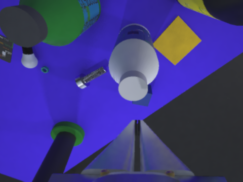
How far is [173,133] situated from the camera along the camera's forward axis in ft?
4.498

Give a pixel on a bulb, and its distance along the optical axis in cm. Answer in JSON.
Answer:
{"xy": [29, 57], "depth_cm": 30.3}

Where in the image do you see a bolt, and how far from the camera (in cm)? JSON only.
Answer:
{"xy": [85, 80], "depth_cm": 32.1}

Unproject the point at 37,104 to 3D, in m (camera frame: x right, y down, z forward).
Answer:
(-0.211, 0.035, 0.402)

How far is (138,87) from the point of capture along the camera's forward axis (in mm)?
150

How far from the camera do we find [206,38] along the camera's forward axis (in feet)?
0.890

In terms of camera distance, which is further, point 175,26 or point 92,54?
point 92,54

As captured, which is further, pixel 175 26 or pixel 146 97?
pixel 146 97

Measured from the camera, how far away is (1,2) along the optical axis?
0.896 feet

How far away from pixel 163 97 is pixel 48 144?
389mm

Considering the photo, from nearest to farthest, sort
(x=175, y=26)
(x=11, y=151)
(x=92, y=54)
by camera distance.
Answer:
1. (x=175, y=26)
2. (x=92, y=54)
3. (x=11, y=151)

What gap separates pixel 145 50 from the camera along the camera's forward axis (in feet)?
0.565

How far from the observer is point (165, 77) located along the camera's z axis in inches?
12.81

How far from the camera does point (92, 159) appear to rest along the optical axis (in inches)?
67.04

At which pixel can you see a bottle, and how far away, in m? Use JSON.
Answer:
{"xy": [133, 61], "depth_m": 0.163}

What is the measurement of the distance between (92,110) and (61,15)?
281 millimetres

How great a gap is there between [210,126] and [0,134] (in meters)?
1.433

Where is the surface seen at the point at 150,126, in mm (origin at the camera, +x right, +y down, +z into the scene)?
(263, 324, 1342)

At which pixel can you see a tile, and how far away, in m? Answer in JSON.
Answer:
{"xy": [176, 41], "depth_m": 0.277}

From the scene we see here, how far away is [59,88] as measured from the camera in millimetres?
366

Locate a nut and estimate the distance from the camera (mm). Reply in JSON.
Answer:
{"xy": [44, 70], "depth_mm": 339}

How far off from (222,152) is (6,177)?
2.635m
